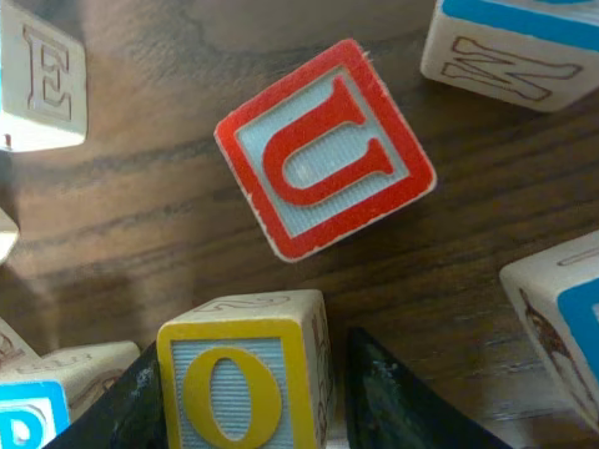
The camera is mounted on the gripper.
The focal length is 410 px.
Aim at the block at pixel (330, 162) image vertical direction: up
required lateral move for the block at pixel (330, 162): right
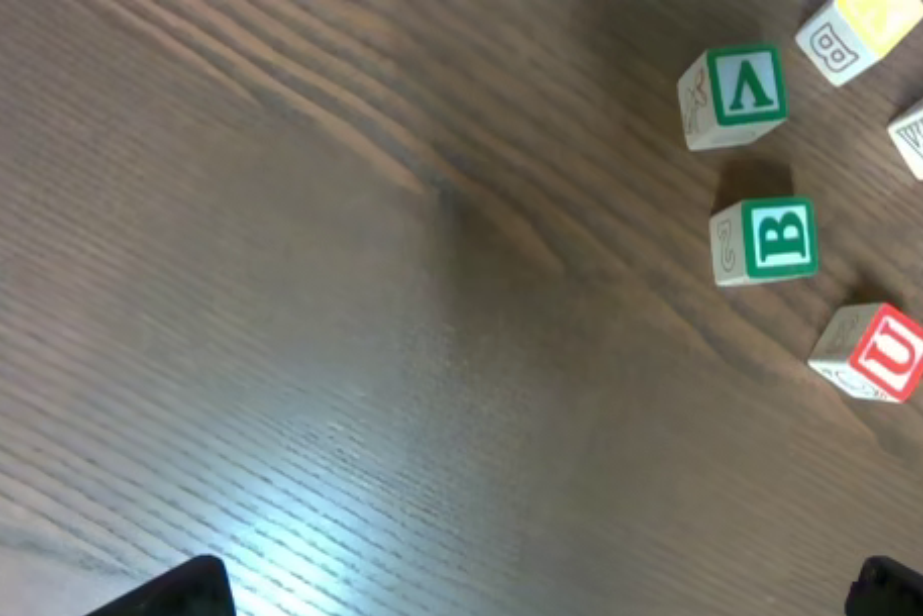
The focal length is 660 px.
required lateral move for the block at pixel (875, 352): right
